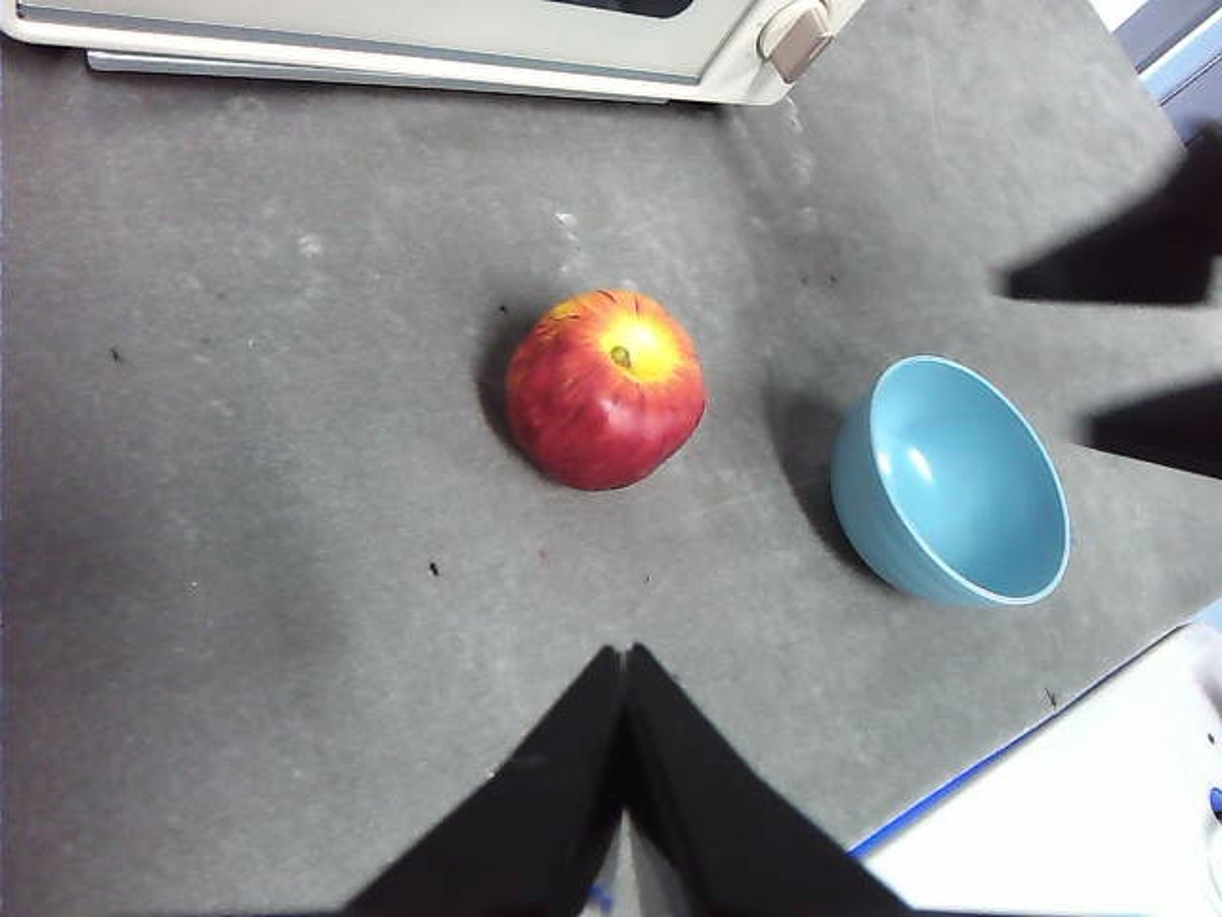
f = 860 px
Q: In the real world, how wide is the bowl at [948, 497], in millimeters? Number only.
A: 113
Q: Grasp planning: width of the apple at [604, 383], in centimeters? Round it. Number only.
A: 8
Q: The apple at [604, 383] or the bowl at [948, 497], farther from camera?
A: bowl
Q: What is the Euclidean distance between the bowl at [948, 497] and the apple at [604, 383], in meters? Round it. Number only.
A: 0.24
